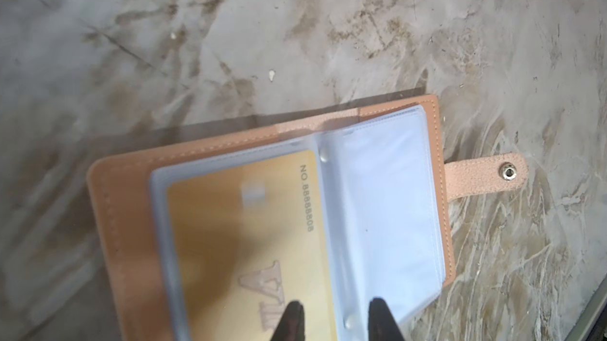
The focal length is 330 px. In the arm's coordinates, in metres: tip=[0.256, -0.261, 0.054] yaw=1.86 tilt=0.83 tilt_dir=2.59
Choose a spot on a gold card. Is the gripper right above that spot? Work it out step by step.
Gold card: pixel (247, 212)
Spot straight below the gripper: (283, 283)
Error right in the image ≈ -0.014 m
Error up in the image ≈ 0.025 m
Image right, in the arm's axes = (cos(yaw), sin(yaw)) = (cos(1.86), sin(1.86)) = (-0.285, 0.958)
Image up, in the arm's axes = (-sin(yaw), cos(yaw)) = (-0.958, -0.285)
Move = error right · image right + error up · image up = -0.014 · (-0.285, 0.958) + 0.025 · (-0.958, -0.285) = (-0.020, -0.021) m
New position = tip + move = (0.256, -0.261) + (-0.020, -0.021) = (0.236, -0.282) m
Distance to move = √((-0.020)² + (-0.021)²) = 0.029 m
Lined up (within 0.02 m)? 0.029 ≥ 0.02, so no
